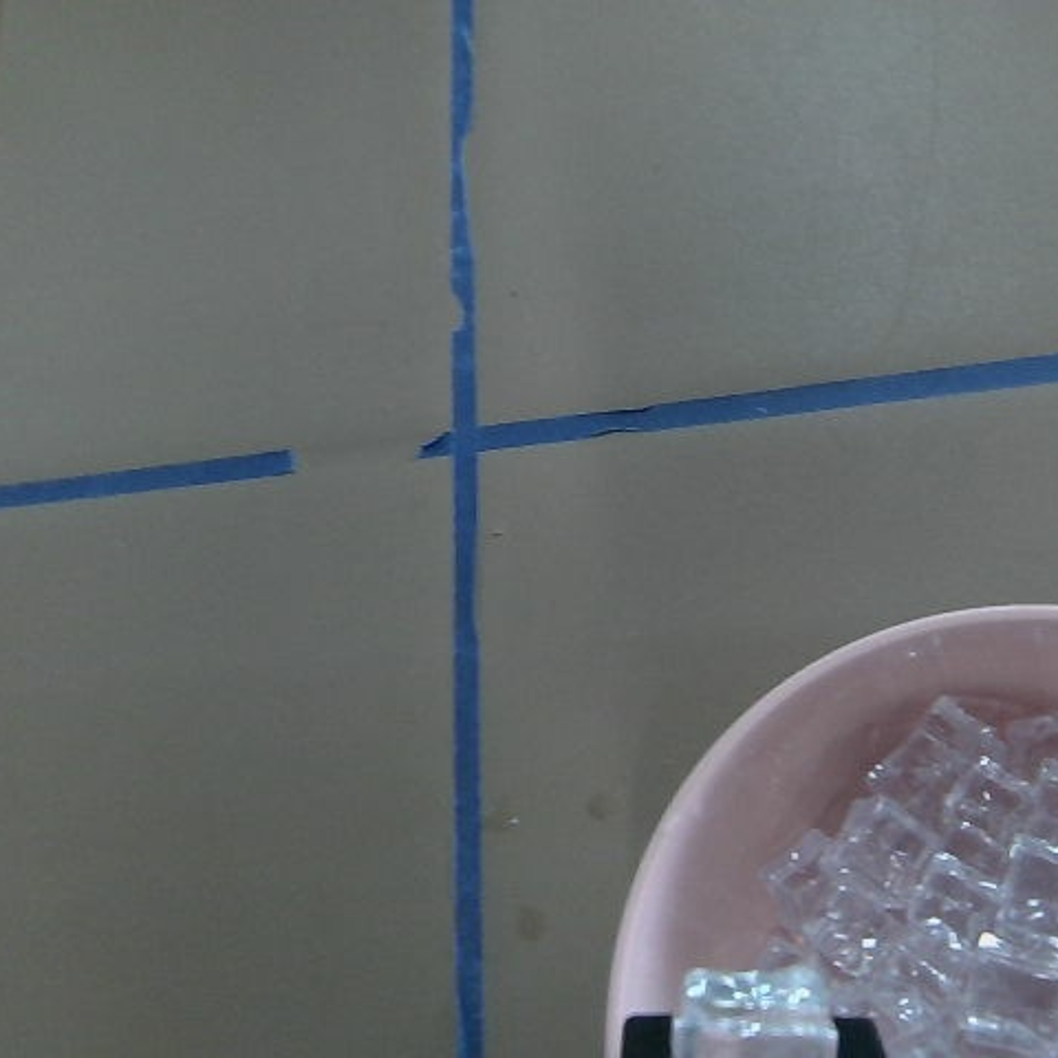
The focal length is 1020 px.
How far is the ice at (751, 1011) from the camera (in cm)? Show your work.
Physical size ≈ 2.2 cm
Endpoints: (679, 1011), (829, 1011)
Apparent size = 829 − 679 = 150 px
Depth = focal length × physical size ÷ apparent size = 1020 × 2.2 ÷ 150 = 15.0 cm
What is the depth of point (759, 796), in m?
0.28
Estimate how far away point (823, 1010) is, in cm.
14.9
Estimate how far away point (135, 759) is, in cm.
39.1
